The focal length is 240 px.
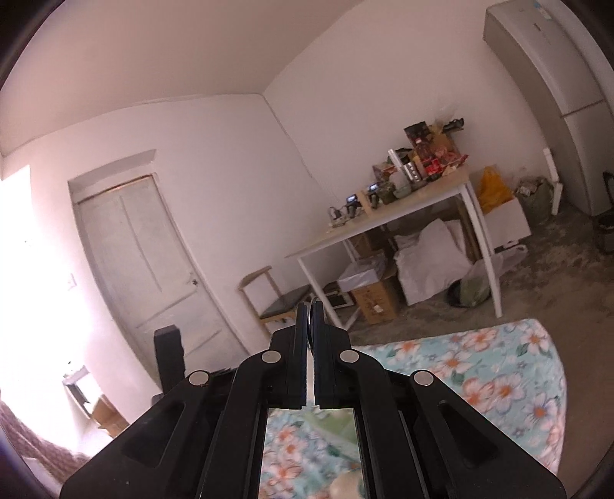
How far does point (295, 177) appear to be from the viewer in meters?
2.555

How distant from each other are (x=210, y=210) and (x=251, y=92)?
69.83 inches

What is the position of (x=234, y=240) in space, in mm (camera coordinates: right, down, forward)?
(-671, -100, 1937)

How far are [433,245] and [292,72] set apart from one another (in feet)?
8.065

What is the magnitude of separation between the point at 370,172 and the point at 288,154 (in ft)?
3.321

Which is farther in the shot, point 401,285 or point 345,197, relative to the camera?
point 345,197

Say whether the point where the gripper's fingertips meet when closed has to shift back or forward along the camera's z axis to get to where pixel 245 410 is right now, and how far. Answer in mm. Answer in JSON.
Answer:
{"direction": "back", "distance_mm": 77}

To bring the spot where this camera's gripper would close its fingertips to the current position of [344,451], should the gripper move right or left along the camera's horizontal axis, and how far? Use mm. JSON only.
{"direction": "right", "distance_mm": 43}

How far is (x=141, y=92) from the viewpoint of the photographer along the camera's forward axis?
1349mm

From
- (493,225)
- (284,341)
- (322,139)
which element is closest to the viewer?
(284,341)

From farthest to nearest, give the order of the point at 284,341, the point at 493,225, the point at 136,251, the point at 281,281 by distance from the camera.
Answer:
the point at 281,281
the point at 136,251
the point at 493,225
the point at 284,341

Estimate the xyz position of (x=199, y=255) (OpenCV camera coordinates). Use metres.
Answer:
(-0.910, 0.023, 1.732)

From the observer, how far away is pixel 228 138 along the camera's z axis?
2.141 meters

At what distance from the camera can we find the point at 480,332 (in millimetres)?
347

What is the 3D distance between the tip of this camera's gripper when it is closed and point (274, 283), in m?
1.875

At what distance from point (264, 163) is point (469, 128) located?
2031 millimetres

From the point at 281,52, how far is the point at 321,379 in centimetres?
290.5

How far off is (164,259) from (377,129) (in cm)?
220.0

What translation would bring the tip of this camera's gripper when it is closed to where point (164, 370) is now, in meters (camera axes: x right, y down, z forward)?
(-0.131, 0.067, 0.027)

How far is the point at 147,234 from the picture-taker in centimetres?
156.9

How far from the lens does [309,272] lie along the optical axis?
1559 millimetres

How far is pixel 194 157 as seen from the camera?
1.867 meters

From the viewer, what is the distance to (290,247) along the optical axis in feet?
7.351

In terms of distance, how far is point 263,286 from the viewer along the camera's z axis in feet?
6.237

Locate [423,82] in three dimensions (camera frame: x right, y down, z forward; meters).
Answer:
(0.963, -1.487, 1.504)

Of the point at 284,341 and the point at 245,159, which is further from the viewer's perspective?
the point at 245,159

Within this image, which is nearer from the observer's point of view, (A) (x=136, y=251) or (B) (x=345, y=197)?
(A) (x=136, y=251)
